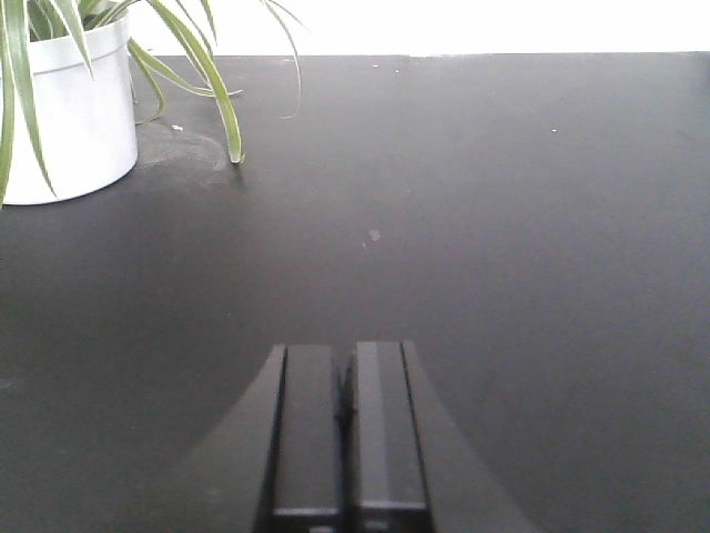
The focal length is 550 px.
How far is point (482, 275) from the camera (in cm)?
36.4
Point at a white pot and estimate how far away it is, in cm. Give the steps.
Position in the image: (84, 113)
Endpoints: (60, 38), (72, 197)
Size in the image = √((72 − 60)² + (197 − 38)²) = 159 px
True size ≈ 12.7 cm
Distance from the camera = focal length × true size ÷ size in the image = 550 × 12.7 ÷ 159 = 43.9 cm
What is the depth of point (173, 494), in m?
0.073
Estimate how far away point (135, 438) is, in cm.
26.6
